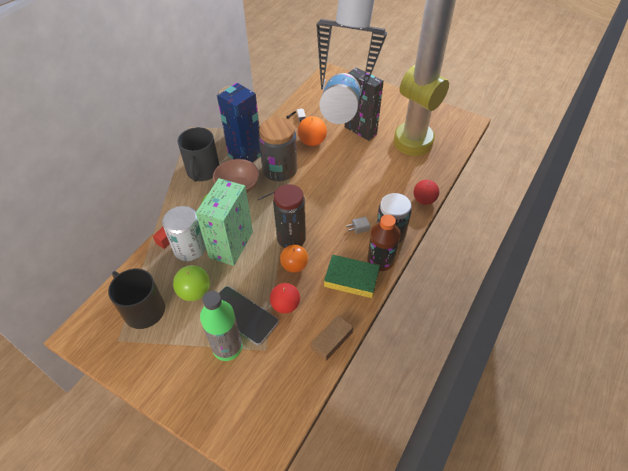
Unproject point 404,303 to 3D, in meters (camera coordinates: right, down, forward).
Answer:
(0.333, 0.249, 1.834)

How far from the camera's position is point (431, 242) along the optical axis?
78.78 inches

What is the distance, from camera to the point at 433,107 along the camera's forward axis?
1202mm

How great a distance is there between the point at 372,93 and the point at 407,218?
0.35 meters

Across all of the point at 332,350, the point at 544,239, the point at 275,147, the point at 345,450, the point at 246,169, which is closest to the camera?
the point at 332,350

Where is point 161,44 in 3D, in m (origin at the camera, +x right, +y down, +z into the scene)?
(-0.416, -0.521, 1.364)

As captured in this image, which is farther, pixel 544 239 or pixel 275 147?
pixel 544 239

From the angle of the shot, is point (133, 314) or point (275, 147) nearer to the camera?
point (133, 314)

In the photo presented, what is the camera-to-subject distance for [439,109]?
1430 millimetres

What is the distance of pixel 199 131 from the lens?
1240mm

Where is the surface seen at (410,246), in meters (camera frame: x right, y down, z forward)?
(0.220, 0.024, 1.137)

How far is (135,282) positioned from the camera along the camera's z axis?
1.02m

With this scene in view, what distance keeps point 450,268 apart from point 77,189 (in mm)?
1325

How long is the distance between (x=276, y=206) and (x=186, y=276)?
23.1 centimetres

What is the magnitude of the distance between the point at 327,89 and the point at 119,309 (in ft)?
1.87

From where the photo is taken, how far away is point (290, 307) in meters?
1.00

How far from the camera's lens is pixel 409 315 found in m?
1.80

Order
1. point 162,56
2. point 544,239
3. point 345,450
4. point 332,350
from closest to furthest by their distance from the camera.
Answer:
1. point 332,350
2. point 162,56
3. point 345,450
4. point 544,239

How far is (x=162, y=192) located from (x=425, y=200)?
88.9 cm

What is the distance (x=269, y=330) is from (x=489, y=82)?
7.125ft

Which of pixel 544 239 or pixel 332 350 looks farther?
pixel 544 239

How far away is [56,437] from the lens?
61.08 inches

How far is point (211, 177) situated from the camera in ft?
4.15
